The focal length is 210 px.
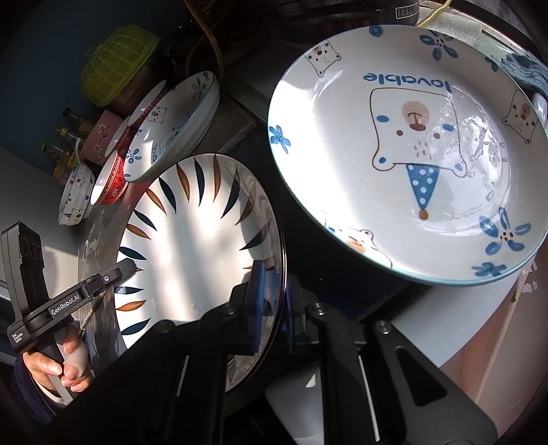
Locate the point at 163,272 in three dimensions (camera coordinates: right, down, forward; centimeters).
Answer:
(-10.5, 5.4, 18.4)

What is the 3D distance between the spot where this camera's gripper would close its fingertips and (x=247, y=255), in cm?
2.3

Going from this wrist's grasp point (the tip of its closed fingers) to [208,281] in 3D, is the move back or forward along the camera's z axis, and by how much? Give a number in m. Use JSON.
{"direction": "forward", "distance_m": 0.026}

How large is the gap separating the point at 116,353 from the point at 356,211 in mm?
351

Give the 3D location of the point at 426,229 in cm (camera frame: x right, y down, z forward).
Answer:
(7.5, 0.6, 8.2)

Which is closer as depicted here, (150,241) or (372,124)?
(372,124)

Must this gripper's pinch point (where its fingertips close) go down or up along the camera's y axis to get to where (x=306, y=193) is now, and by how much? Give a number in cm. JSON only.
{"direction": "up", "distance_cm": 4.6}

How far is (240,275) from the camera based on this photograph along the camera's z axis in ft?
0.458

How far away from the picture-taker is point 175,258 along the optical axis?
18.4 centimetres

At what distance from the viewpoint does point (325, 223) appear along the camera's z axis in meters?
0.075

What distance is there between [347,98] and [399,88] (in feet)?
0.137

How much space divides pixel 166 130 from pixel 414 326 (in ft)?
1.187

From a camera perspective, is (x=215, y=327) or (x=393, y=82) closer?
(x=215, y=327)

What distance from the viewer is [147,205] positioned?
189mm

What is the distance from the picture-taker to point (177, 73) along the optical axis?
43.0 centimetres

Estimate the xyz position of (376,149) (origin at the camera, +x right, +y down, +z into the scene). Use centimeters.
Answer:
(6.0, -3.9, 10.5)

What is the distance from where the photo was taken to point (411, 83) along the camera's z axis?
0.338 feet

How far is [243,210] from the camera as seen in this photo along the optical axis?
0.485 ft

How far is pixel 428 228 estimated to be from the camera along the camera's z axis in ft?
0.266

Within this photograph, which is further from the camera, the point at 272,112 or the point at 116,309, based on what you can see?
the point at 116,309

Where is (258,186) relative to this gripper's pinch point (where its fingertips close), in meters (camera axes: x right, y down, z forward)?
(-0.008, -0.056, 0.000)

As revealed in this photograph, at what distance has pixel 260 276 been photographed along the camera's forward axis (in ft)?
0.321

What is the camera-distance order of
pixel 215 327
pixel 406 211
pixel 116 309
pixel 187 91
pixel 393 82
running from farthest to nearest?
pixel 187 91 → pixel 116 309 → pixel 393 82 → pixel 406 211 → pixel 215 327

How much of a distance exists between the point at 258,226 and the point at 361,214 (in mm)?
68

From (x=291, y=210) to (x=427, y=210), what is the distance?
0.299 feet

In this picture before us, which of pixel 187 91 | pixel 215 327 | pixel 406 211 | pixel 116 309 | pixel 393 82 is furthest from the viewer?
pixel 187 91

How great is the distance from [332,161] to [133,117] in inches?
16.21
